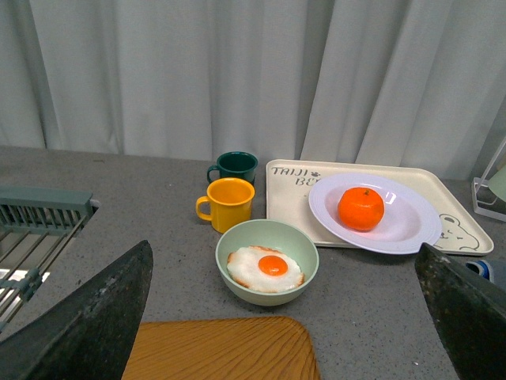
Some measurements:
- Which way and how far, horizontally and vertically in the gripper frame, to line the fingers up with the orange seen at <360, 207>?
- Right: 165 millimetres / down: 205 millimetres
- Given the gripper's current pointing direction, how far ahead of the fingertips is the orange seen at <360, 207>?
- 349 millimetres
